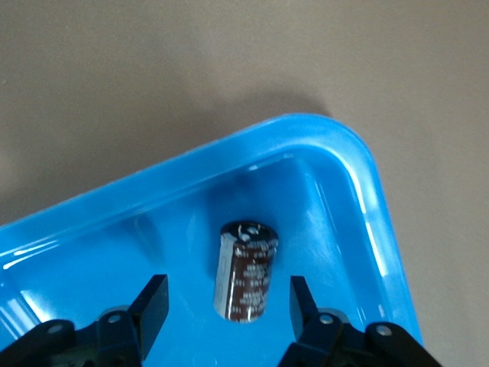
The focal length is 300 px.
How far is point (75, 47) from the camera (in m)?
0.14
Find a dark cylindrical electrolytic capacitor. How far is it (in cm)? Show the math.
Pixel: (247, 271)
Edges: (233, 321), (253, 221)
Apparent span = √((253 − 233)² + (321 − 221)²) = 102 px
True span ≈ 5.3 cm
Depth = focal length × true span / apparent span = 300 × 5.3 / 102 = 15.6 cm
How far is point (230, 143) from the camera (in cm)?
12.3
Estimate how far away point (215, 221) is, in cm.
16.9
